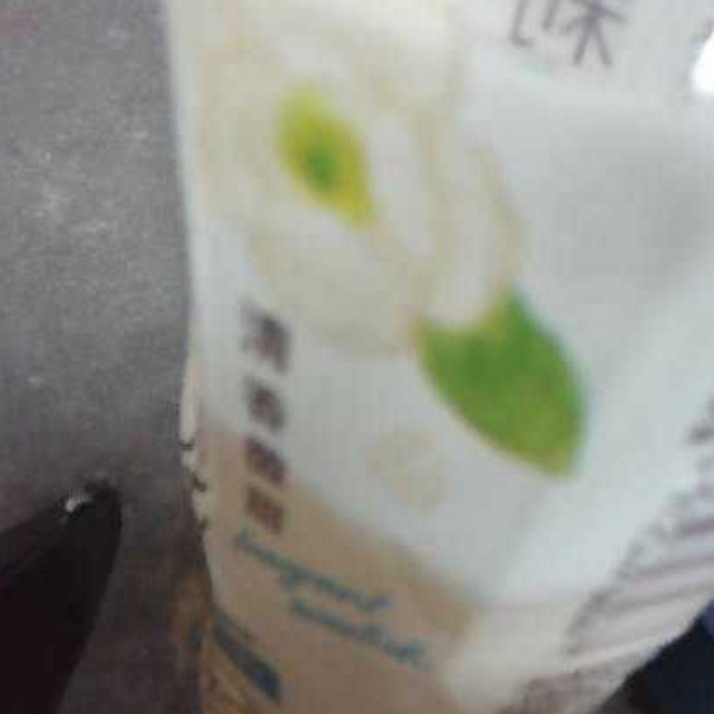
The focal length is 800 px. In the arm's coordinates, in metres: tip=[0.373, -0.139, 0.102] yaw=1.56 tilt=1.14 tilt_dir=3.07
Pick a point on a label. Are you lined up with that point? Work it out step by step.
Label: pixel (550, 325)
Where the gripper would land, going straight down: (427, 499)
Gap right in the picture ≈ 0.006 m
Gap up in the picture ≈ -0.010 m (measured parallel to the ground, though from here the point appears above the landing spot)
Picture right, in the arm's axes = (cos(yaw), sin(yaw)) = (cos(1.56), sin(1.56)) = (0.011, 1.000)
Picture up, in the arm's axes = (-sin(yaw), cos(yaw)) = (-1.000, 0.011)
Move = gap right × picture right + gap up × picture up = 0.006 × (0.011, 1.000) + (-0.010) × (-1.000, 0.011) = (0.010, 0.006) m
Target = tip + move = (0.373, -0.139) + (0.010, 0.006) = (0.383, -0.133) m
Length of the move = √(0.010² + 0.006²) = 0.012 m
Lined up (within 0.02 m)? 0.012 < 0.02, so yes
